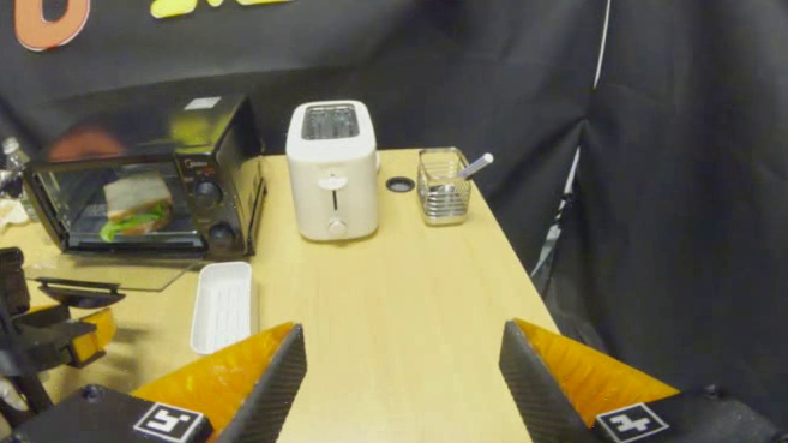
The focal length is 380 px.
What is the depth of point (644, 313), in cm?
68.2
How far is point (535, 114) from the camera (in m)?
0.866
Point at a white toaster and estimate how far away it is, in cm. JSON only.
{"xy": [330, 139], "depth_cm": 48.4}
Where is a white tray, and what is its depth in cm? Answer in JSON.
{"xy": [223, 325], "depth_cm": 36.9}
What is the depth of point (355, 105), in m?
0.589
